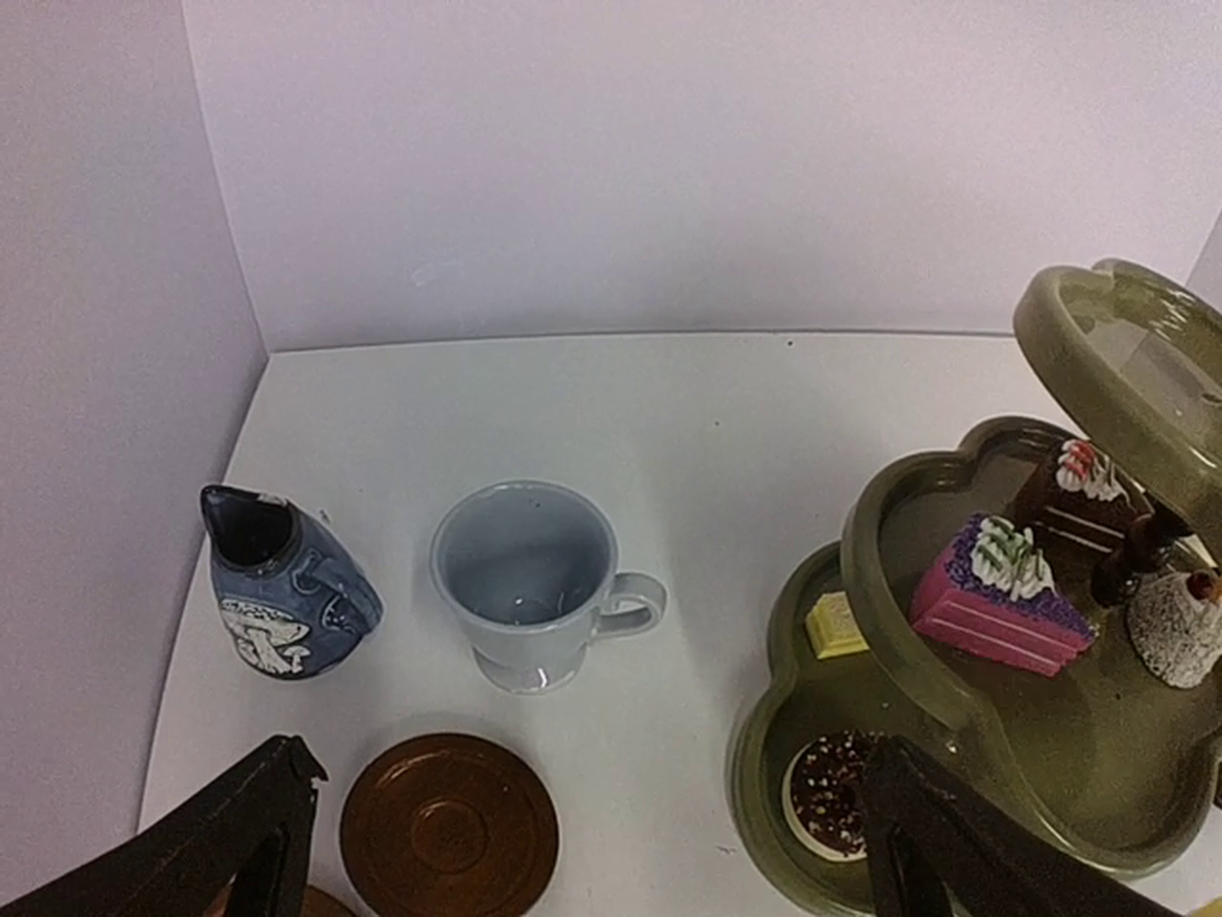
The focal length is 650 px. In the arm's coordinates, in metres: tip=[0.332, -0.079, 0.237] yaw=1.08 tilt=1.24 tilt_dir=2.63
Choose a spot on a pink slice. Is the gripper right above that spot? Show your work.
Pink slice: at (997, 597)
Going straight down, the gripper lands at: (562, 914)
Error right in the picture ≈ 0.148 m
Error up in the picture ≈ 0.075 m
Picture right, in the arm's axes = (cos(yaw), sin(yaw)) = (cos(1.08), sin(1.08)) = (0.471, 0.882)
Picture up, in the arm's axes = (-sin(yaw), cos(yaw)) = (-0.882, 0.471)
Move = error right × picture right + error up × picture up = 0.148 × (0.471, 0.882) + 0.075 × (-0.882, 0.471) = (0.004, 0.166) m
Target = tip + move = (0.332, -0.079) + (0.004, 0.166) = (0.336, 0.087) m
Length of the move = √(0.004² + 0.166²) = 0.166 m
Lined up (within 0.02 m)? 0.166 ≥ 0.02, so no
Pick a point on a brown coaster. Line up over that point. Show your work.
Brown coaster: at (449, 831)
Going straight down, the gripper lands at: (562, 914)
Error right in the picture ≈ -0.057 m
Error up in the picture ≈ 0.039 m
Picture right, in the arm's axes = (cos(yaw), sin(yaw)) = (cos(1.08), sin(1.08)) = (0.471, 0.882)
Picture up, in the arm's axes = (-sin(yaw), cos(yaw)) = (-0.882, 0.471)
Move = error right × picture right + error up × picture up = -0.057 × (0.471, 0.882) + 0.039 × (-0.882, 0.471) = (-0.061, -0.032) m
Target = tip + move = (0.332, -0.079) + (-0.061, -0.032) = (0.271, -0.111) m
Length of the move = √((-0.061)² + (-0.032)²) = 0.069 m
Already lined up (within 0.02 m)? 0.069 ≥ 0.02, so no
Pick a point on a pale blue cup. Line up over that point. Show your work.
Pale blue cup: at (531, 583)
Going straight down, the gripper lands at: (562, 914)
Error right in the picture ≈ -0.022 m
Error up in the picture ≈ 0.170 m
Picture right, in the arm's axes = (cos(yaw), sin(yaw)) = (cos(1.08), sin(1.08)) = (0.471, 0.882)
Picture up, in the arm's axes = (-sin(yaw), cos(yaw)) = (-0.882, 0.471)
Move = error right × picture right + error up × picture up = -0.022 × (0.471, 0.882) + 0.170 × (-0.882, 0.471) = (-0.160, 0.061) m
Target = tip + move = (0.332, -0.079) + (-0.160, 0.061) = (0.172, -0.018) m
Length of the move = √((-0.160)² + 0.061²) = 0.171 m
Already lined up (within 0.02 m)? 0.171 ≥ 0.02, so no
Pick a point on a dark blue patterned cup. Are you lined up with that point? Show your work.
Dark blue patterned cup: at (283, 583)
Going straight down, the gripper lands at: (562, 914)
Error right in the picture ≈ -0.148 m
Error up in the picture ≈ 0.140 m
Picture right, in the arm's axes = (cos(yaw), sin(yaw)) = (cos(1.08), sin(1.08)) = (0.471, 0.882)
Picture up, in the arm's axes = (-sin(yaw), cos(yaw)) = (-0.882, 0.471)
Move = error right × picture right + error up × picture up = -0.148 × (0.471, 0.882) + 0.140 × (-0.882, 0.471) = (-0.193, -0.065) m
Target = tip + move = (0.332, -0.079) + (-0.193, -0.065) = (0.139, -0.144) m
Length of the move = √((-0.193)² + (-0.065)²) = 0.204 m
Lined up (within 0.02 m)? 0.204 ≥ 0.02, so no
